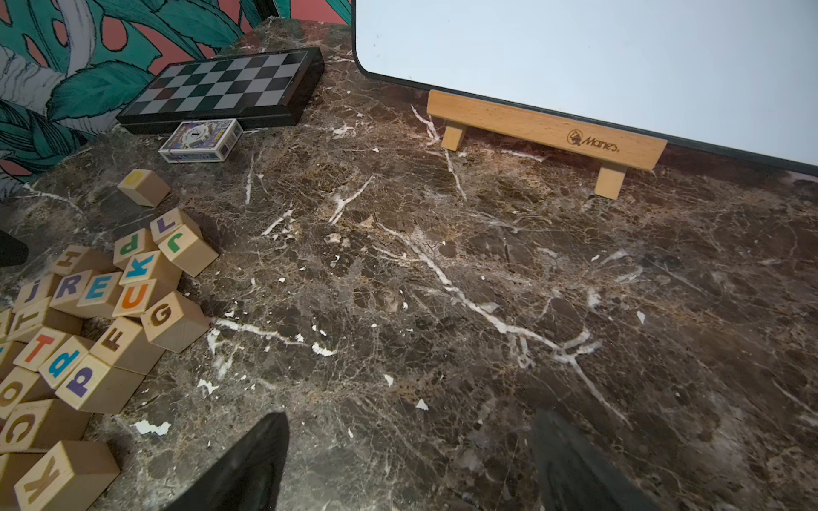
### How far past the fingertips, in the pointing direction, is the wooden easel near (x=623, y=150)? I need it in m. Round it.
0.17 meters

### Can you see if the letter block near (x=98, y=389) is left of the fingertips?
Yes

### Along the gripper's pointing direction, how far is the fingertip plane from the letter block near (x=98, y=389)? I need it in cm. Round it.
8 centimeters

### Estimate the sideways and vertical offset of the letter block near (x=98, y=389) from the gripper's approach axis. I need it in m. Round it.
Left by 0.22 meters; down by 0.08 meters

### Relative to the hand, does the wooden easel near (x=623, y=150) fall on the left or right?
Right

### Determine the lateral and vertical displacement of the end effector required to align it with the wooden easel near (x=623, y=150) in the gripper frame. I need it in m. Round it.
Right by 0.17 meters; up by 0.06 meters

